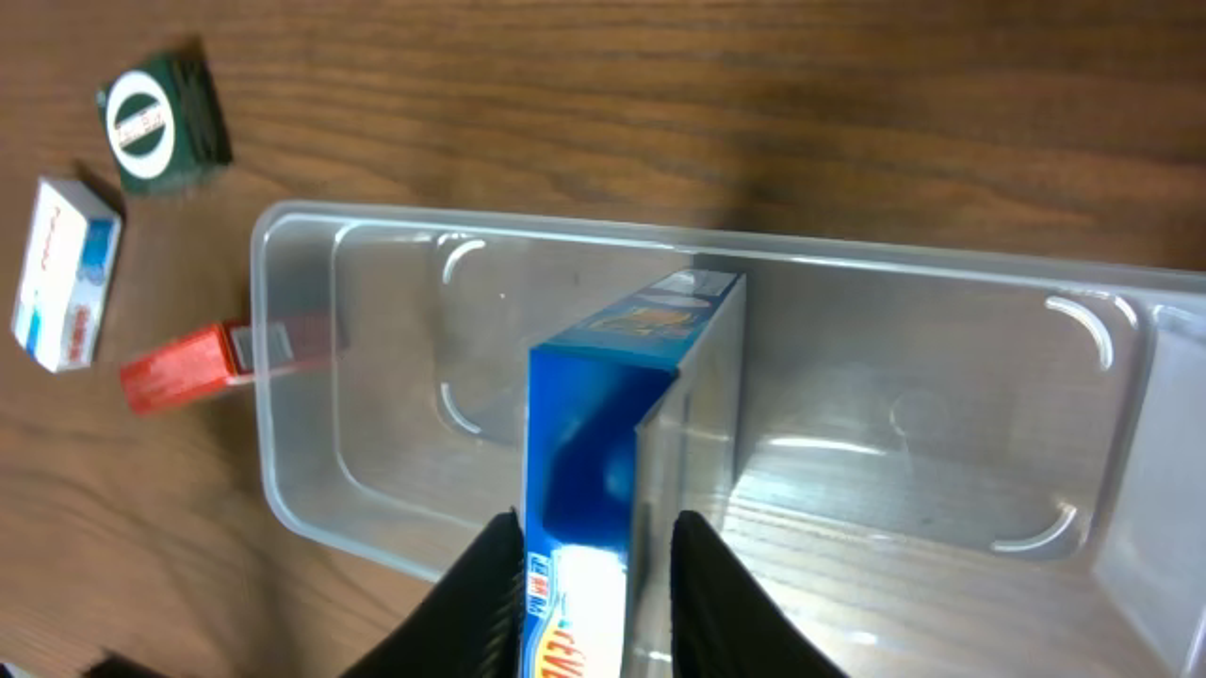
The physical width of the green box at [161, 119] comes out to 0.07 metres.
